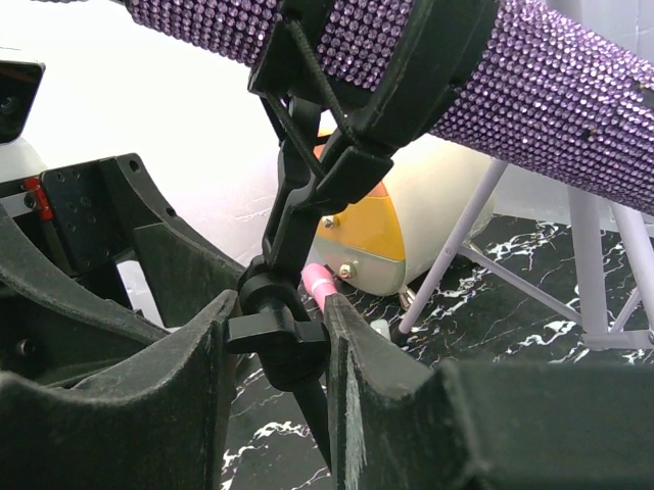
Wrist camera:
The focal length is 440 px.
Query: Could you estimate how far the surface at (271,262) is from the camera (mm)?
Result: 129 mm
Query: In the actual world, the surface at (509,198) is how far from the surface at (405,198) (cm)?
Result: 32 cm
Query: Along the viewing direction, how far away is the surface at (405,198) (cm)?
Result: 49 cm
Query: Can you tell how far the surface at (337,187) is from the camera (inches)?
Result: 4 in
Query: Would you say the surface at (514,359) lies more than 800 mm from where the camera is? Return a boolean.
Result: False
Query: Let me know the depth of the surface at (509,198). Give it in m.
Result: 0.73 m
